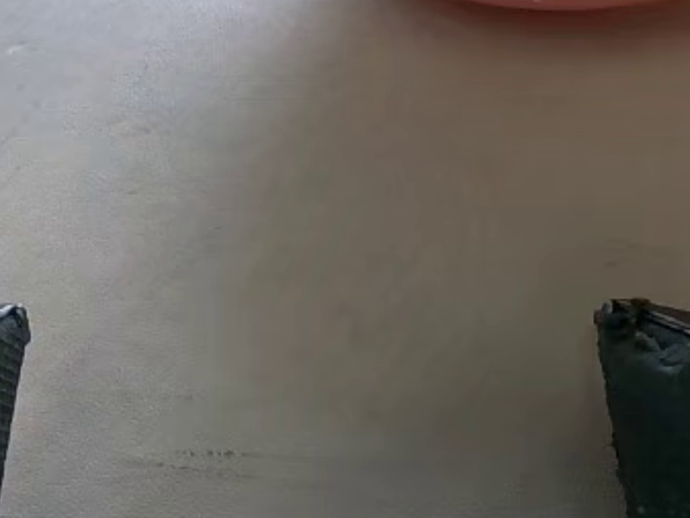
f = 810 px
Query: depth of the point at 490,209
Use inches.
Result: 4.9
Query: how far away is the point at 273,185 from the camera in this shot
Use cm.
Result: 13.2
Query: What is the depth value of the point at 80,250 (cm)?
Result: 12.5
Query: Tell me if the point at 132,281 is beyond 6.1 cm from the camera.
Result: yes
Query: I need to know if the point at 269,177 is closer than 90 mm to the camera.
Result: no
